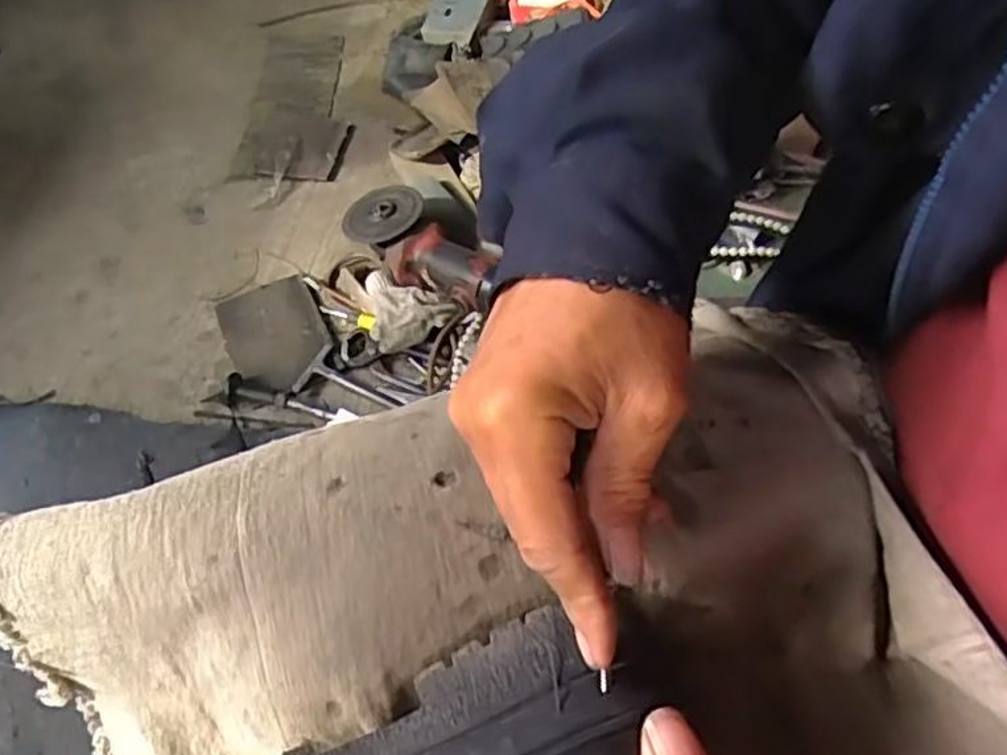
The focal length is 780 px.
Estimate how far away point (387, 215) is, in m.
0.850
